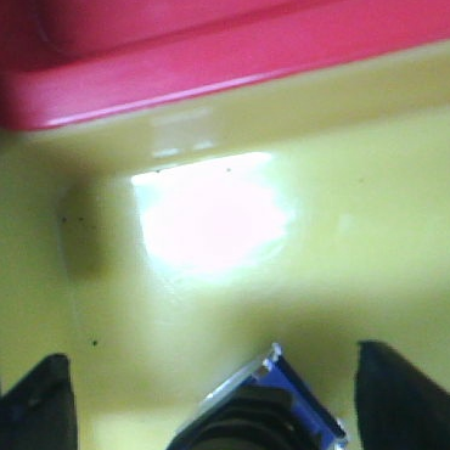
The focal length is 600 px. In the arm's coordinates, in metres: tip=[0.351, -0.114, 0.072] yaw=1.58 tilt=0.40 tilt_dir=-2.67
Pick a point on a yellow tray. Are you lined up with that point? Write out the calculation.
Yellow tray: at (403, 200)
Where the gripper would land: (260, 339)
Offset right in the picture ≈ 0.040 m
Offset up in the picture ≈ 0.040 m
Picture right, in the arm's axes = (cos(yaw), sin(yaw)) = (cos(1.58), sin(1.58)) = (-0.009, 1.000)
Picture up, in the arm's axes = (-sin(yaw), cos(yaw)) = (-1.000, -0.009)
Move = offset right × picture right + offset up × picture up = 0.040 × (-0.009, 1.000) + 0.040 × (-1.000, -0.009) = (-0.040, 0.040) m
Target = tip + move = (0.351, -0.114) + (-0.040, 0.040) = (0.311, -0.074) m
Distance to move = √((-0.040)² + 0.040²) = 0.057 m
Lined up (within 0.02 m)? 0.057 ≥ 0.02, so no
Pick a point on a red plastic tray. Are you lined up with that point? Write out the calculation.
Red plastic tray: at (49, 39)
Where the gripper would land: (260, 339)
Offset right in the picture ≈ -0.060 m
Offset up in the picture ≈ 0.091 m
Picture right, in the arm's axes = (cos(yaw), sin(yaw)) = (cos(1.58), sin(1.58)) = (-0.009, 1.000)
Picture up, in the arm's axes = (-sin(yaw), cos(yaw)) = (-1.000, -0.009)
Move = offset right × picture right + offset up × picture up = -0.060 × (-0.009, 1.000) + 0.091 × (-1.000, -0.009) = (-0.090, -0.061) m
Target = tip + move = (0.351, -0.114) + (-0.090, -0.061) = (0.261, -0.175) m
Distance to move = √((-0.090)² + (-0.061)²) = 0.109 m
Lined up (within 0.02 m)? 0.109 ≥ 0.02, so no
